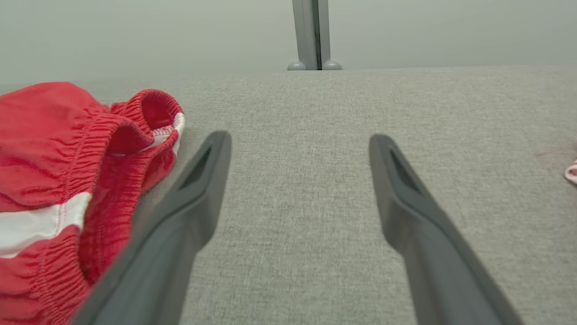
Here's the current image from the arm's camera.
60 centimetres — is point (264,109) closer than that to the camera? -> Yes.
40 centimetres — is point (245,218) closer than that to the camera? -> Yes.
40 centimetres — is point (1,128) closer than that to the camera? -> Yes.
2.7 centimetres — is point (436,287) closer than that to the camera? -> No.
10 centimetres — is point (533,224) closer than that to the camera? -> No.
